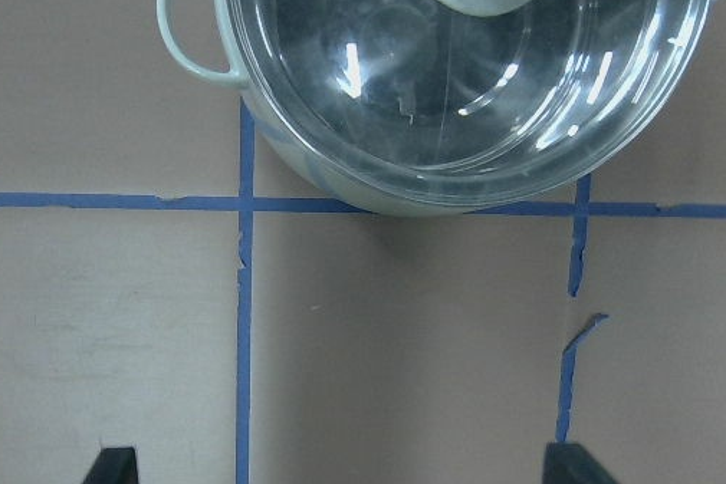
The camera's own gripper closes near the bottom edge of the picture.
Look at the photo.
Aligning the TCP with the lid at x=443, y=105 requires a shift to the right.
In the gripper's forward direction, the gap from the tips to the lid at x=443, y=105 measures 0.299 m.
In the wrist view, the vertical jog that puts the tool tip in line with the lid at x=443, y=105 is 0.105 m up.
